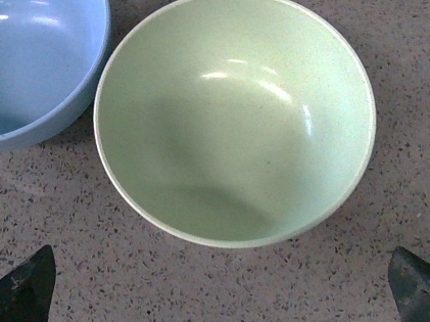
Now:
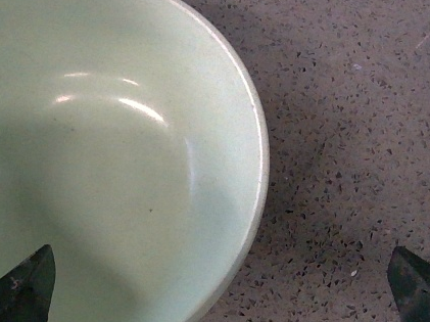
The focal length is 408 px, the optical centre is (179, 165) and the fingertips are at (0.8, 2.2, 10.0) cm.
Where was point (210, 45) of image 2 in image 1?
[332, 43]
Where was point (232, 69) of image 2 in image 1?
[348, 59]
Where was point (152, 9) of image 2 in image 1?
[289, 17]
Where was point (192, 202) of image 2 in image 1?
[302, 159]
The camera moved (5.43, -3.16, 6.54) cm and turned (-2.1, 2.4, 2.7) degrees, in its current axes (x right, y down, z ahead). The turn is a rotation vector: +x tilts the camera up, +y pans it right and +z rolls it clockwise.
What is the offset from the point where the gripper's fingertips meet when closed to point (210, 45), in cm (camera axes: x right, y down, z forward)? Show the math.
Match in image 1: (332, 43)
Lens distortion: small
With the camera's turn undone = (332, 43) rotated by (2.1, -2.4, -2.7) degrees = (308, 22)
Parallax in x = 308 − 210 = 98 px
Pixels from centre = 308 − 179 = 129 px
Depth = (focal length × move right − pixels from centre × move ahead) ÷ parallax = (408 × 5.43 − 129 × 6.54) ÷ 98 = (2215.44 − 843.66) ÷ 98 = 1371.78 ÷ 98 = 14.0 cm
Right of the camera = (x − centre x) × depth ÷ focal length = (210 − 179) × 14.0 ÷ 408 = 1.1 cm
Down from the camera = (y − centre y) × depth ÷ focal length = (45 − 165) × 14.0 ÷ 408 = -4.1 cm
Offset = (right, down, depth) − fingertips = (1.1, -4.1, 14.0) − (0.8, 2.2, 10.0) = (0.3, -6.3, 4.0) cm
Would closing now pinch that exact spot? no
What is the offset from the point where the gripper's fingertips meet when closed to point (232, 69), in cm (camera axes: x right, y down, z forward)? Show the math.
Match in image 1: (348, 59)
Lens distortion: small
With the camera's turn undone = (348, 59) rotated by (2.1, -2.4, -2.7) degrees = (325, 37)
Parallax in x = 325 − 232 = 93 px
Pixels from centre = 325 − 179 = 146 px
Depth = (focal length × move right − pixels from centre × move ahead) ÷ parallax = (408 × 5.43 − 146 × 6.54) ÷ 93 = (2215.44 − 954.84) ÷ 93 = 1260.6 ÷ 93 = 13.6 cm
Right of the camera = (x − centre x) × depth ÷ focal length = (232 − 179) × 13.6 ÷ 408 = 1.8 cm
Down from the camera = (y − centre y) × depth ÷ focal length = (69 − 165) × 13.6 ÷ 408 = -3.2 cm
Offset = (right, down, depth) − fingertips = (1.8, -3.2, 13.6) − (0.8, 2.2, 10.0) = (1.0, -5.4, 3.6) cm
Would closing now pinch that exact spot? no
